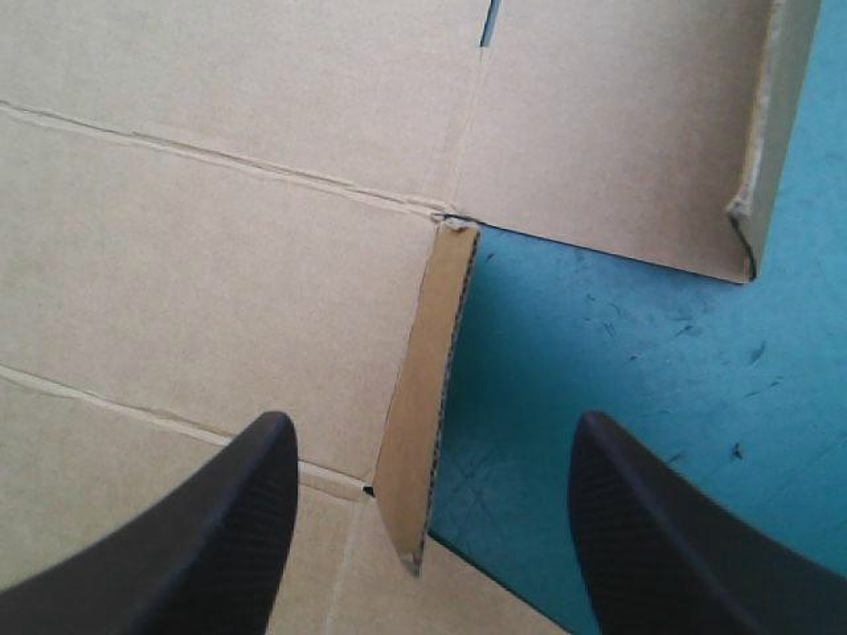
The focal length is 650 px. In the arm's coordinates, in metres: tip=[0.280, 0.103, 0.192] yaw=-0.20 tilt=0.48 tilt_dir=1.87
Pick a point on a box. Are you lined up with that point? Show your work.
Box: pixel (248, 192)
Where the gripper would land: (497, 399)
Gap right in the image ~ -0.093 m
Gap up in the image ~ 0.073 m
Image right, in the arm's axes = (cos(yaw), sin(yaw)) = (cos(-0.20), sin(-0.20)) = (0.980, -0.199)
Image up, in the arm's axes = (-sin(yaw), cos(yaw)) = (0.199, 0.980)
Move = gap right * image right + gap up * image up = -0.093 * (0.980, -0.199) + 0.073 * (0.199, 0.980) = (-0.077, 0.090) m
Target = tip + move = (0.280, 0.103) + (-0.077, 0.090) = (0.203, 0.193) m
Length of the move = sqrt((-0.077)**2 + 0.090**2) = 0.118 m
Lined up (within 0.02 m)? 0.118 >= 0.02, so no
